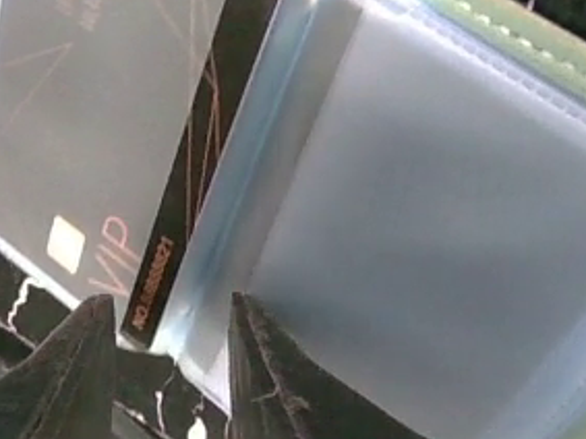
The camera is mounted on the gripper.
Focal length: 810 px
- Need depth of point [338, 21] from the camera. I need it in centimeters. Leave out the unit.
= 12.4
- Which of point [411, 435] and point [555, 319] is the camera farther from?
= point [555, 319]
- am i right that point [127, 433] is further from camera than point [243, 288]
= Yes
